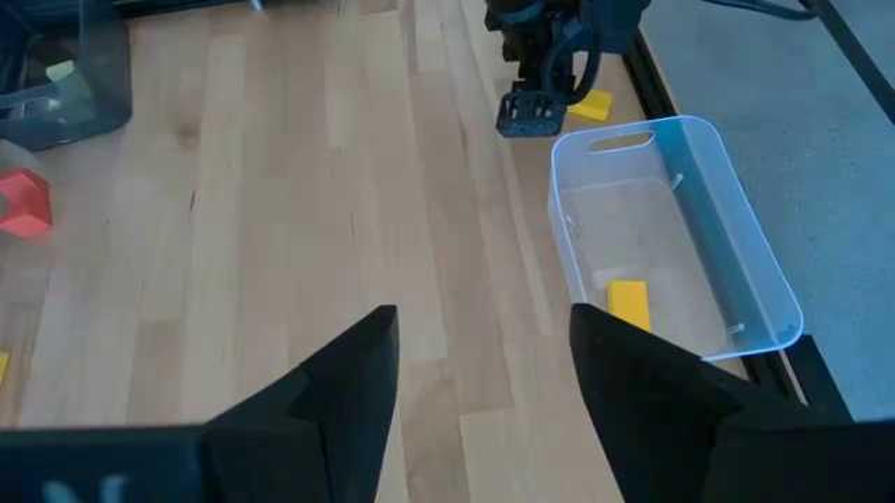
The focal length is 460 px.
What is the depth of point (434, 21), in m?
0.54
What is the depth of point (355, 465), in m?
0.07
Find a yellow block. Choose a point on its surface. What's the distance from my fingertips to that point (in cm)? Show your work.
Where the fingertips would meet: at (489, 329), depth ~ 10.9 cm
Yellow block: at (625, 292), depth ~ 38.6 cm
Forward = object depth - fingertip depth = 38.6 - 10.9 = 27.7 cm
Right of the fingertips ~ 14.3 cm
Down from the fingertips ~ 1.6 cm
Straight-line distance = sqrt(forward**2 + right**2 + down**2) = sqrt(27.7**2 + 14.3**2 + 1.6**2) = 31.2 cm
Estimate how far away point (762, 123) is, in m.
1.38
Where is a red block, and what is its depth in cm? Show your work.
Position in the image: (25, 221)
Opposite edges: (25, 171), (25, 236)
Apparent size = 236 - 171 = 65 px
Real size ~ 6.6 cm
Distance from the camera = focal length * real size / apparent size = 460 * 6.6 / 65 = 46.7 cm
